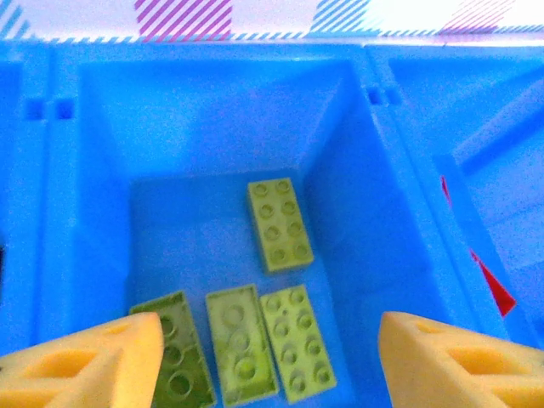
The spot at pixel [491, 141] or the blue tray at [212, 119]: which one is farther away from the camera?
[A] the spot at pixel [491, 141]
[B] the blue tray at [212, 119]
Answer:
A
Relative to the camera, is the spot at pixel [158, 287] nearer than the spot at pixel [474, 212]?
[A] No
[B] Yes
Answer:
B
